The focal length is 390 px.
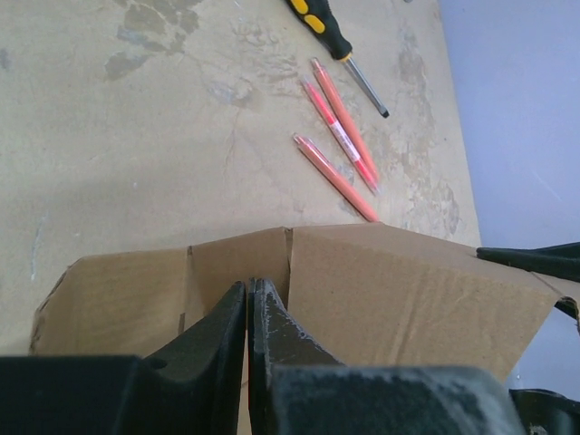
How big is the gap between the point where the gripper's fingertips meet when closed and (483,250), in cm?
12.2

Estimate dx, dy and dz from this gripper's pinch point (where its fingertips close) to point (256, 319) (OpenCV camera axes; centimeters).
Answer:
(0.5, 0.1, -4.5)

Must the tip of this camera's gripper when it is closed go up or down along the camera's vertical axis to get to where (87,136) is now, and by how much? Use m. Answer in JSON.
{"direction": "up", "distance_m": 0.073}

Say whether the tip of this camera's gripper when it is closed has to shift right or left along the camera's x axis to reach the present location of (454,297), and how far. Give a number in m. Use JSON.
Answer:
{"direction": "right", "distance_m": 0.066}

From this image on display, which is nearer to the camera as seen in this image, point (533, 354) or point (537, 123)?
point (537, 123)

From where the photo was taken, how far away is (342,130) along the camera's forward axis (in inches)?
15.38

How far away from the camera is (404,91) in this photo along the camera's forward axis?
51.5cm

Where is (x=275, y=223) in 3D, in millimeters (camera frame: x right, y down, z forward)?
(-12, 5, 323)

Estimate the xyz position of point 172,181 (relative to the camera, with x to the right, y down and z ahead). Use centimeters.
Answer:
(-7.9, -2.4, 25.7)

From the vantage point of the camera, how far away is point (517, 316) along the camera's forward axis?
0.118 metres

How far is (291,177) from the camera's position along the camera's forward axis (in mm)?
343

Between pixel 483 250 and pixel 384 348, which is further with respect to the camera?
pixel 483 250

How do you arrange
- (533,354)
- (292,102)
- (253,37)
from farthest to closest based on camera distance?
(533,354), (292,102), (253,37)

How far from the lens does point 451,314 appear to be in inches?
4.91

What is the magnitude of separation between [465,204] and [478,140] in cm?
13.2

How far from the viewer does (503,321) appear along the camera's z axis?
0.391 ft

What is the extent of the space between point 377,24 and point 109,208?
40.6 cm

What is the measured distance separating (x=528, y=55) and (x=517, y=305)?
0.645 m

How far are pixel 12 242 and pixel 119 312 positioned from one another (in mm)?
91

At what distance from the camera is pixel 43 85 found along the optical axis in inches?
8.11

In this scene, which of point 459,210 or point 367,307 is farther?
point 459,210

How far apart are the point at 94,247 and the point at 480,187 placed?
659 millimetres

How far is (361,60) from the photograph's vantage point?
1.461 ft

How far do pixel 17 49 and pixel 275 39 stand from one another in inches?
8.18

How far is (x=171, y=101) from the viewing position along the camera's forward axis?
0.862 feet

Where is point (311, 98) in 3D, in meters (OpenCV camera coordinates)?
(0.020, -0.113, 0.371)

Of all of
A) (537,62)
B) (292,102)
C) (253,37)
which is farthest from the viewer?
(537,62)
